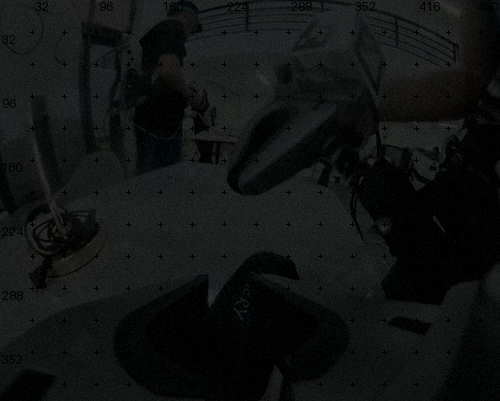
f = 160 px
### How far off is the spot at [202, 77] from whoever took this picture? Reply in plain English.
The photo places the spot at [202, 77] at a depth of 135.1 inches.

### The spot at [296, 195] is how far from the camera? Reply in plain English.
The photo places the spot at [296, 195] at a depth of 18.3 inches.

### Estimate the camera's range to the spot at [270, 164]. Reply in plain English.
As far as I can tell, the spot at [270, 164] is 4.7 inches from the camera.

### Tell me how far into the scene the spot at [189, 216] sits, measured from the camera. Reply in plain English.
In camera coordinates, the spot at [189, 216] has a depth of 12.3 inches.

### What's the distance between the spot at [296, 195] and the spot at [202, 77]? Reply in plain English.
Between the spot at [296, 195] and the spot at [202, 77], the distance is 177.5 inches.

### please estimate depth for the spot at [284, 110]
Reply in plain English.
The spot at [284, 110] is at a depth of 5.6 inches.

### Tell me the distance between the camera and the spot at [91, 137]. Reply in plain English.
The spot at [91, 137] appears at a camera distance of 73.9 inches.

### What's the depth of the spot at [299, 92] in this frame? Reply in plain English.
The distance from the camera to the spot at [299, 92] is 5.3 inches.

